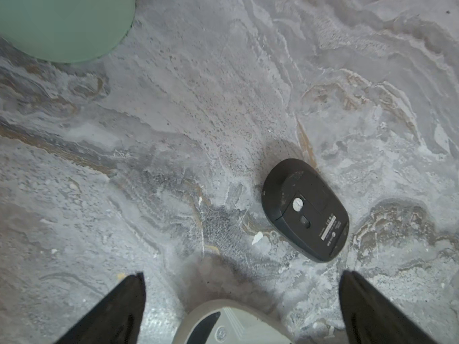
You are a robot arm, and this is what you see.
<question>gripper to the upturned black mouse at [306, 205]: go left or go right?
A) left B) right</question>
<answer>B</answer>
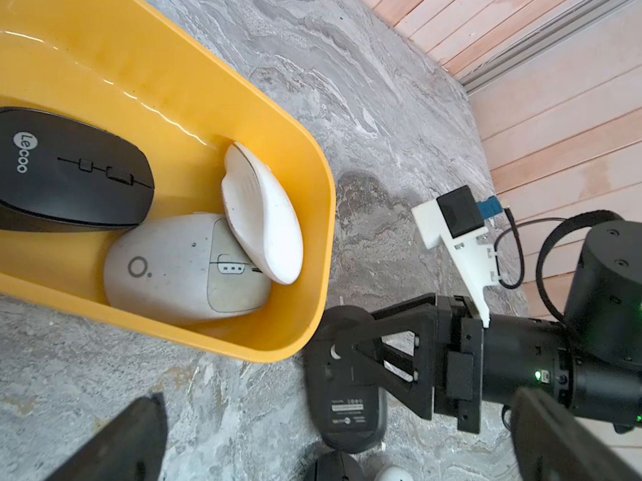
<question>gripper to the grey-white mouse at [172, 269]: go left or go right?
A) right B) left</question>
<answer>B</answer>
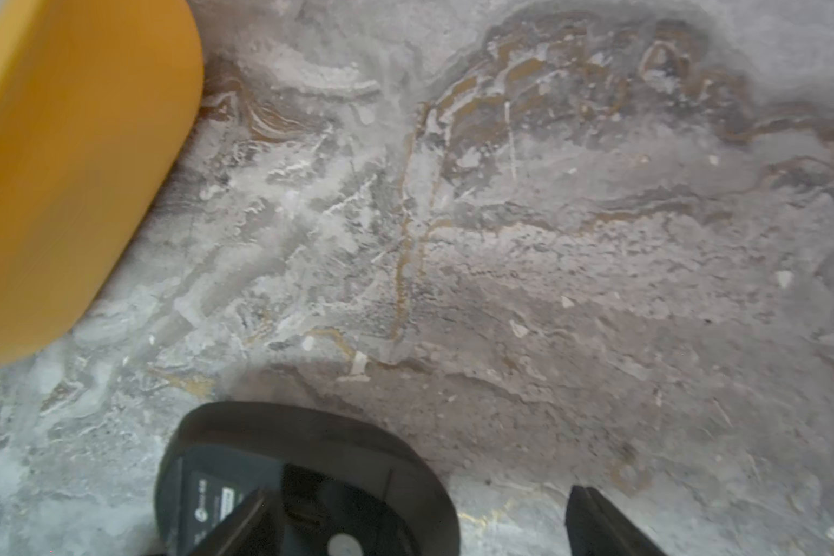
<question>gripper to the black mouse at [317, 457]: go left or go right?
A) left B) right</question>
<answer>A</answer>
